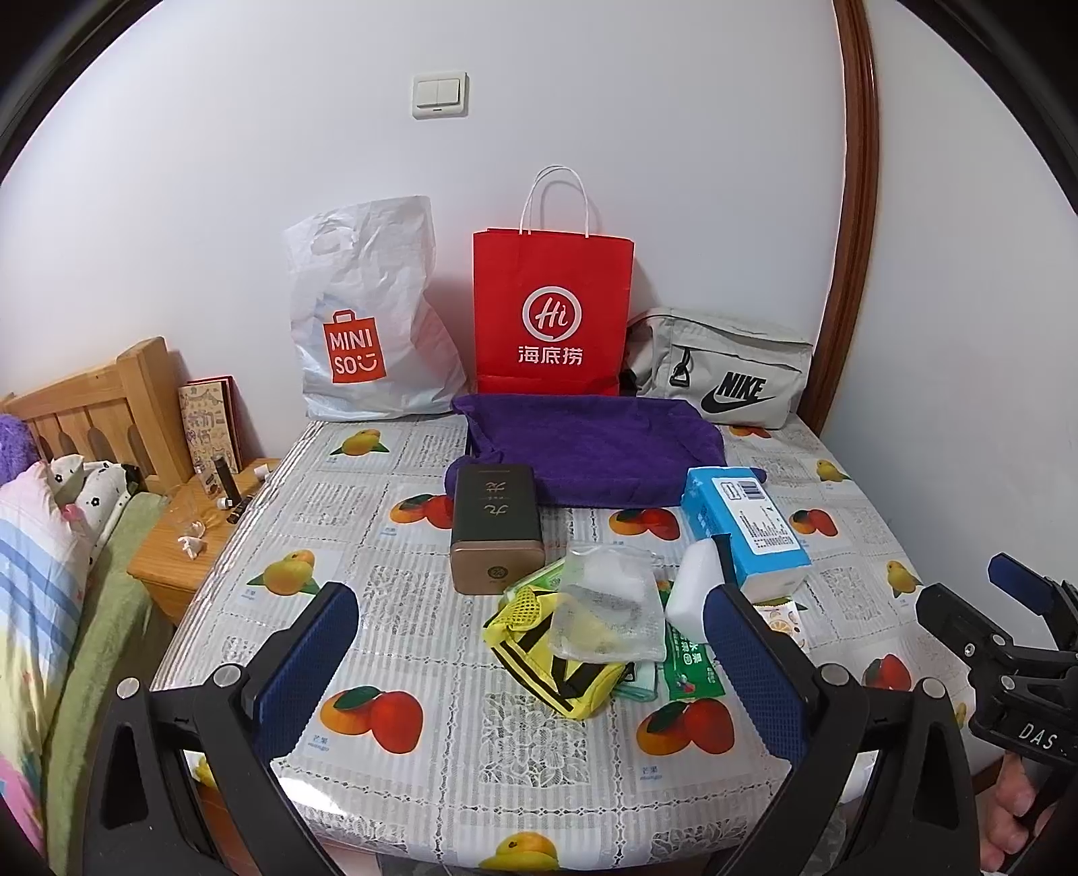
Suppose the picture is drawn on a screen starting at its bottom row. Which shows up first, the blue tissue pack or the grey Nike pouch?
the blue tissue pack
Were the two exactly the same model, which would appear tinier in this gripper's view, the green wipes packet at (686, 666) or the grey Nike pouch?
the grey Nike pouch
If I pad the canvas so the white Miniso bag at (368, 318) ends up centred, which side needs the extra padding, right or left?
left
